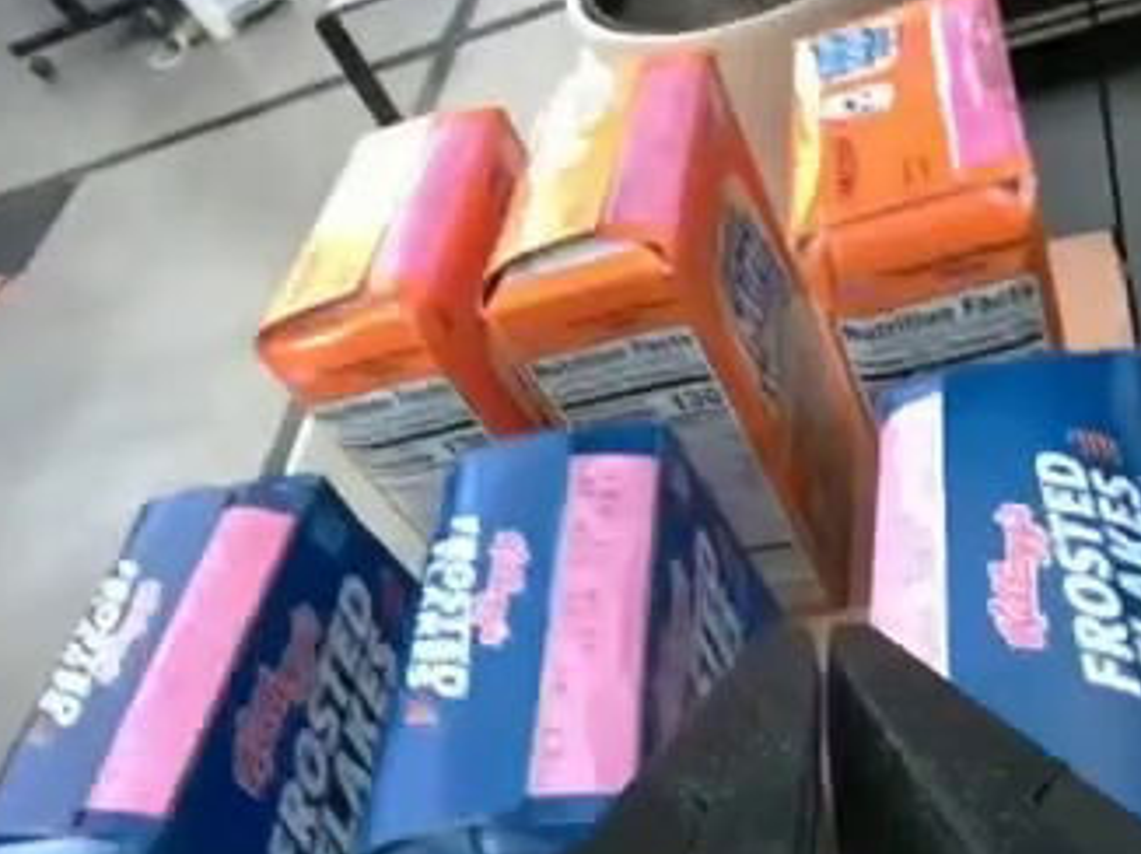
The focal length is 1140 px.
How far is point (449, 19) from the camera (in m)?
3.012
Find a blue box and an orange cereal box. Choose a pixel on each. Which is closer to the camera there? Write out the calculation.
Blue box: at (1037, 582), depth ≈ 12.7 cm
Orange cereal box: at (922, 246), depth ≈ 18.8 cm
Depths: 12.7 < 18.8
Answer: blue box
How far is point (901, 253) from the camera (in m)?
0.189
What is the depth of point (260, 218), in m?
2.619
